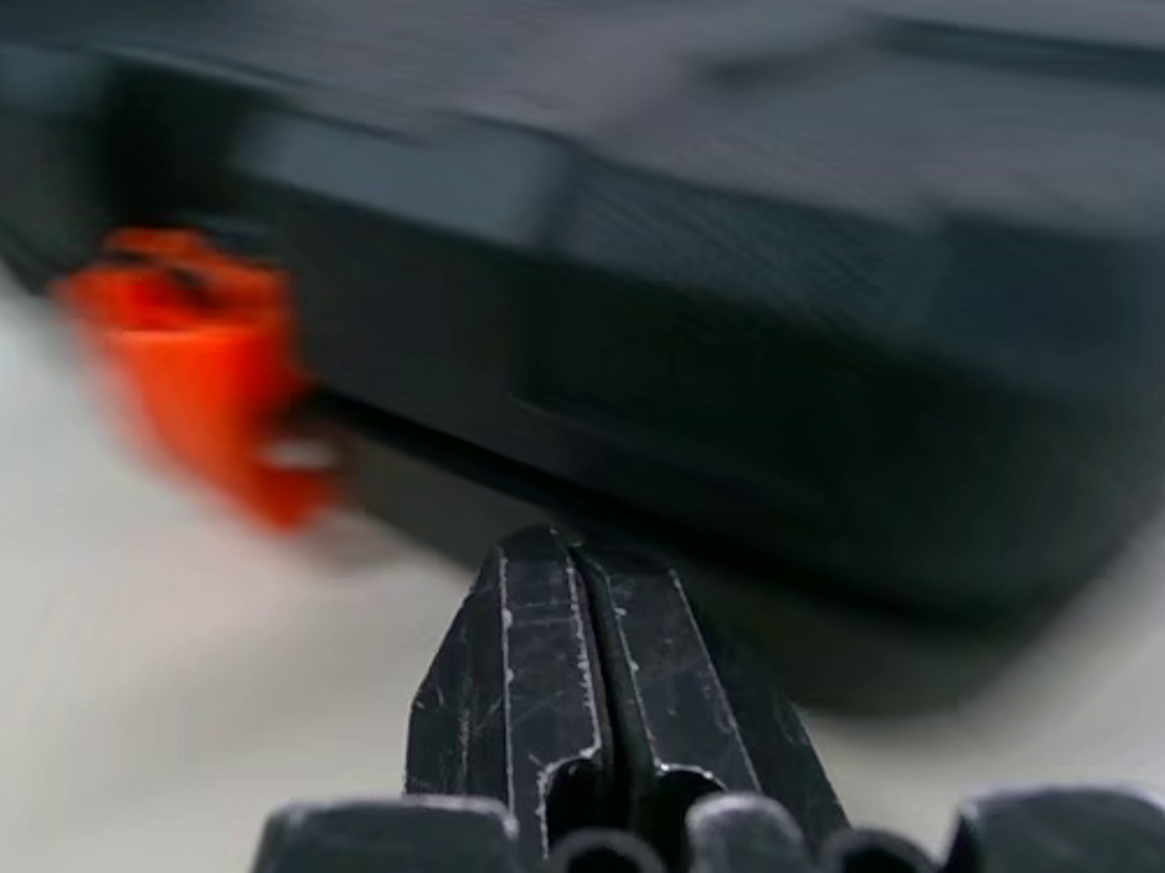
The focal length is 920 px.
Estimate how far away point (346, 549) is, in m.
0.131
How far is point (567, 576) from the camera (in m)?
0.083
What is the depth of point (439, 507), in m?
0.117
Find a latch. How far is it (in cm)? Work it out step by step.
Location: (198, 368)
Edge pixels: (142, 228), (297, 529)
Span in pixels = √((297 − 142)² + (529 − 228)²) = 339 px
Physical span ≈ 4.6 cm
Distance = focal length × physical span / span in pixels = 920 × 4.6 / 339 = 12.5 cm
